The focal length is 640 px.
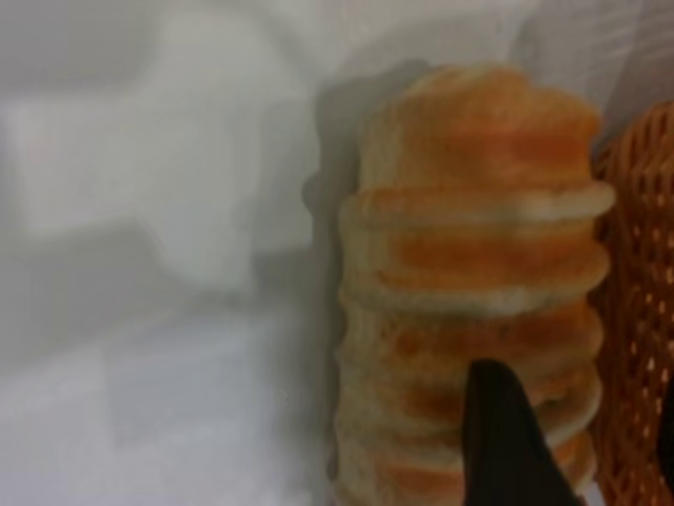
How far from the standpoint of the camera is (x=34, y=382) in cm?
12.2

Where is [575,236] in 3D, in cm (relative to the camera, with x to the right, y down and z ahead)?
(4.9, -0.5, 13.8)

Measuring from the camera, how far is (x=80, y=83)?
118 millimetres

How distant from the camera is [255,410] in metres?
0.154

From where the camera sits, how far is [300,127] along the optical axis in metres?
0.147

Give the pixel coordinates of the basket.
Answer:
(637, 315)

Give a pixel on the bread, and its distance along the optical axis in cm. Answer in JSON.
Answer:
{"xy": [475, 265], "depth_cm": 12.9}

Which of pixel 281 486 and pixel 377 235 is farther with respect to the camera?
pixel 281 486

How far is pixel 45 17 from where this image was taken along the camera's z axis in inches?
4.43

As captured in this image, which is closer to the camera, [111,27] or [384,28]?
[111,27]

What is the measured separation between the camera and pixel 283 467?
162 millimetres

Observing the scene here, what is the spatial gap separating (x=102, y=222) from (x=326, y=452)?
84 millimetres

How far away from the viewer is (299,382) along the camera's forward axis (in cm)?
16.0

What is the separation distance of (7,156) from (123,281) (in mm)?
31

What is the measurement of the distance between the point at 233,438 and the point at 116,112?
0.253ft

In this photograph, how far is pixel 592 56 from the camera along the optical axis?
205 millimetres

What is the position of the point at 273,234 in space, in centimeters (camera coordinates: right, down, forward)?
(-1.6, -0.6, 14.7)

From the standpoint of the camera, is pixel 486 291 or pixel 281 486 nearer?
pixel 486 291

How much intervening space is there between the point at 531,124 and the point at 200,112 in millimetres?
67
